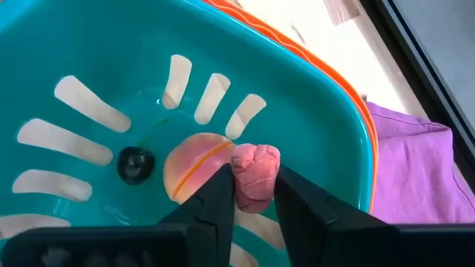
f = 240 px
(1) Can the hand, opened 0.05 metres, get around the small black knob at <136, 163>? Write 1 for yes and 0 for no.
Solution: 1
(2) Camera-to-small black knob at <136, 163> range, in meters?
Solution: 0.157
